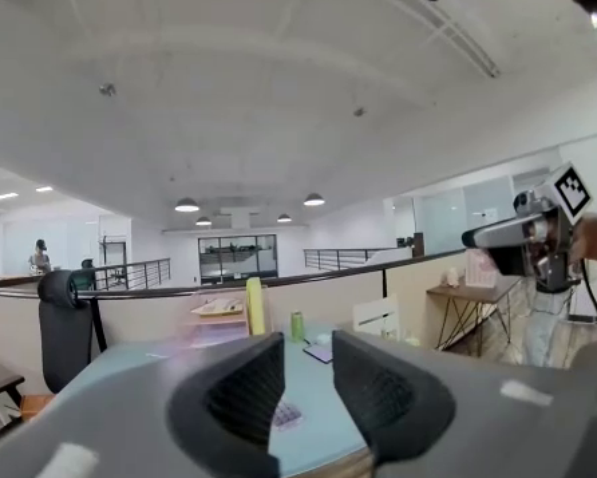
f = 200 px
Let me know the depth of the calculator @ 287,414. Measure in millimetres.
430 millimetres, roughly.
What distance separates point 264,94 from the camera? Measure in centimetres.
Around 277.6 centimetres.
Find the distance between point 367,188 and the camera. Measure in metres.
It's 4.645 metres away.
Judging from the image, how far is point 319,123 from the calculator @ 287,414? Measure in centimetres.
approx 423.8 centimetres
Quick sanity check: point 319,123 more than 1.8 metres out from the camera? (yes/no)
Yes.
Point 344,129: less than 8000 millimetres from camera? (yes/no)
Yes.
